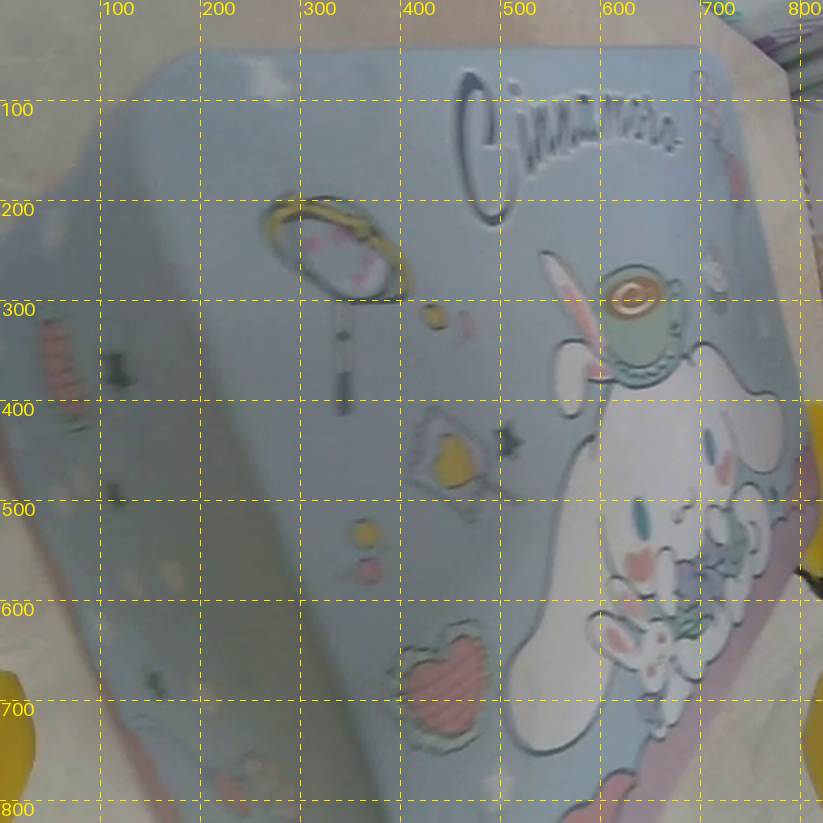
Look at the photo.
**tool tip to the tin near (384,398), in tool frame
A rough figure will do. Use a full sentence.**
Relative to the gripper's fingertips, the tin near (384,398) is positioned 0 cm to the left, 3 cm up and 2 cm forward.

